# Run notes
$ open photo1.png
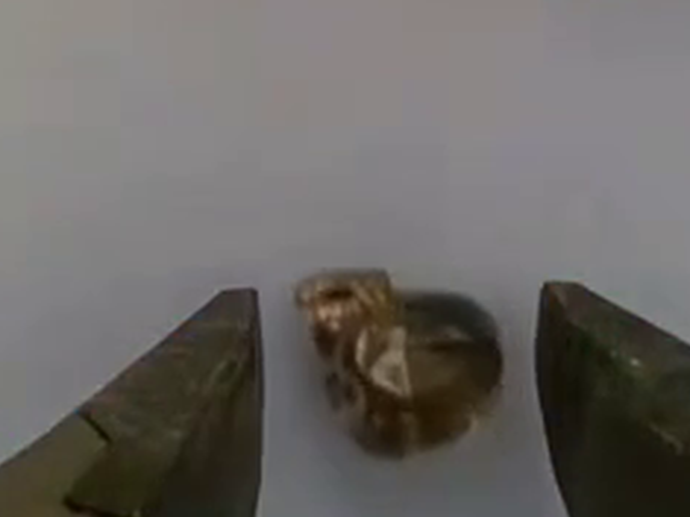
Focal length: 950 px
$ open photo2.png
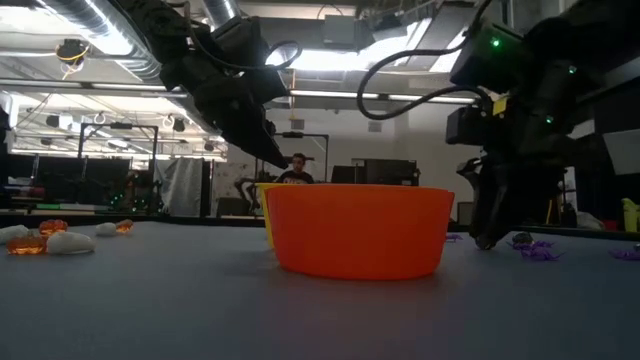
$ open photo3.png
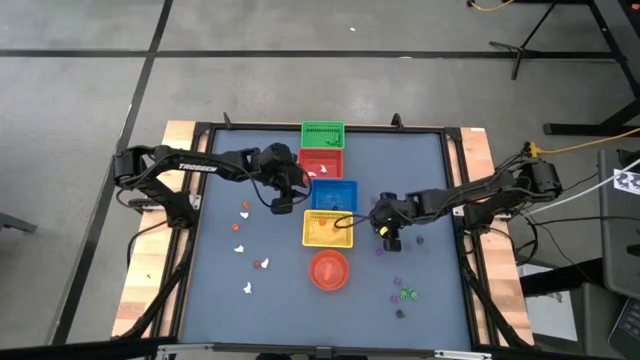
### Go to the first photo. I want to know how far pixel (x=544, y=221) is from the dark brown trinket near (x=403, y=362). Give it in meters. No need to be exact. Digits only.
0.03

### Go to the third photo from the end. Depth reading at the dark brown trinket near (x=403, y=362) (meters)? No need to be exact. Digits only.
0.11

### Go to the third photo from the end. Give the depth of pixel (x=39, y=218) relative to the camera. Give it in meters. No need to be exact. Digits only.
0.12

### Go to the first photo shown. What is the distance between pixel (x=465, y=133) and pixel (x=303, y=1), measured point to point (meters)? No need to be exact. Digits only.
0.03

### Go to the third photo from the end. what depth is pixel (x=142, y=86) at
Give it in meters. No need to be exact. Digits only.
0.12

